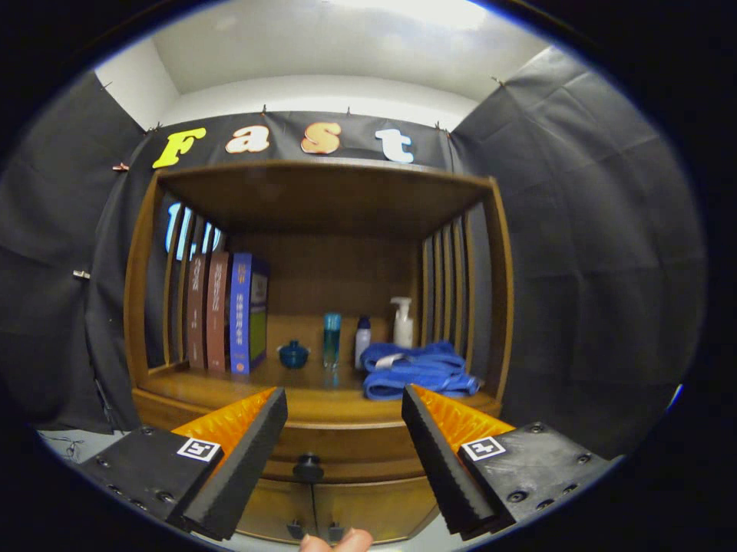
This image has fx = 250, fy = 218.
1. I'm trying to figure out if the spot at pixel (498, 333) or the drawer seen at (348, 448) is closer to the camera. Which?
the drawer seen at (348, 448)
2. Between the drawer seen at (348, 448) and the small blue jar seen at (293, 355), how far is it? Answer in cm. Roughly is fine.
27 cm
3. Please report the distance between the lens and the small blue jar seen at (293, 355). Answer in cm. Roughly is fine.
47 cm
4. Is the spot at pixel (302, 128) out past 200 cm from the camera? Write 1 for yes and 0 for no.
0
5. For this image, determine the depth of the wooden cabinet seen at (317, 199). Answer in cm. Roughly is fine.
41 cm
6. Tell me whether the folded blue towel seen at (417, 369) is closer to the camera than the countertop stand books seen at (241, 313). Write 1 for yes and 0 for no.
1
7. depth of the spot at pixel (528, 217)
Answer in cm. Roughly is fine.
76 cm
